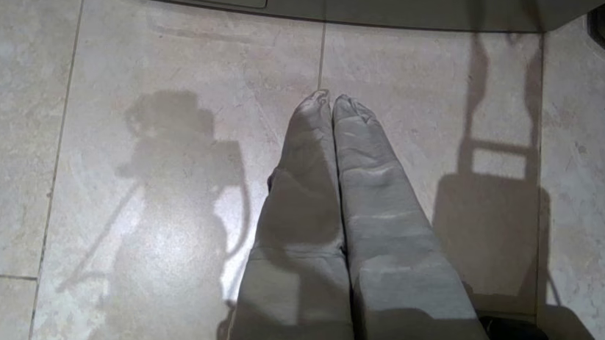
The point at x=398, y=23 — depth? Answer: I'd estimate 65.9 cm.
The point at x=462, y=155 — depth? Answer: I'd estimate 68.9 cm.
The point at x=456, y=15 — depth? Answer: I'd estimate 62.7 cm.
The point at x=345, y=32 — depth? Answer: I'd estimate 67.7 cm.
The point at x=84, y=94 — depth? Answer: I'd estimate 62.4 cm.
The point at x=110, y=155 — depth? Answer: I'd estimate 62.6 cm.
